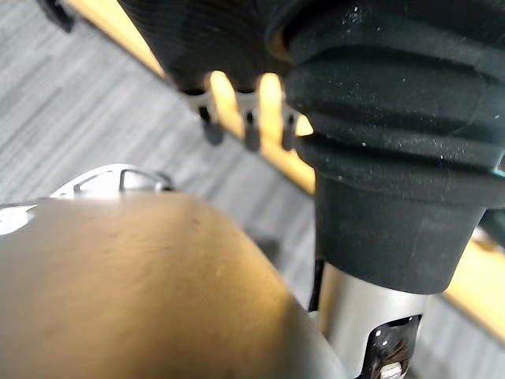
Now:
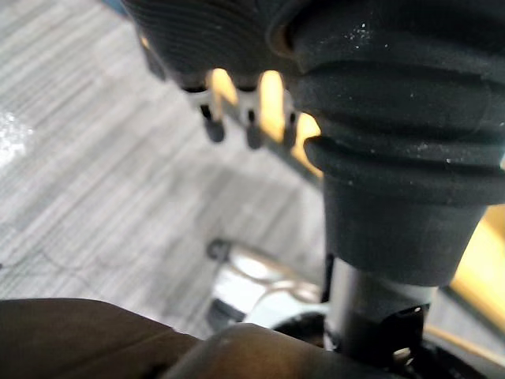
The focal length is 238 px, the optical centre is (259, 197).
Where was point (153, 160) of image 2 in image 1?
[35, 127]
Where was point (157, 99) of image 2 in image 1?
[36, 50]
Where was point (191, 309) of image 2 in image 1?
hidden
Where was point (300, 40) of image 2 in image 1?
on the gripper
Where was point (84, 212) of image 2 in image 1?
out of view
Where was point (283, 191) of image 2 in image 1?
[206, 159]
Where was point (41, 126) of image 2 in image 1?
out of view
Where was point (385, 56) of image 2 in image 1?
on the gripper
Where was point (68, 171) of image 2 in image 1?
out of view
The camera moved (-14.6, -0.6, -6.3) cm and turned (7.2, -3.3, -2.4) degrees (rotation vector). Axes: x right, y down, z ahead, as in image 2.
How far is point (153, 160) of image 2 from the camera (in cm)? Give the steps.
Same point in image 1: (35, 127)
Lens distortion: small
Corrected for the turn = (35, 127) rotated by (-7.2, 3.3, 2.4) degrees = (68, 153)
Disparity in x = 68 − 153 = -85 px
Pixels from centre = 68 − 259 = -191 px
Depth = (focal length × move right − pixels from centre × move ahead) ÷ disparity = (238 × (-14.6) − (-191) × (-6.3)) ÷ (-85) = (-3474.8 − 1203.3) ÷ (-85) = -4678.1 ÷ (-85) = 55.0 cm
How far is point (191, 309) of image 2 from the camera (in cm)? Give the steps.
Same point in image 1: hidden, so can't triangulate
Estimated depth ≈ 51.3 cm
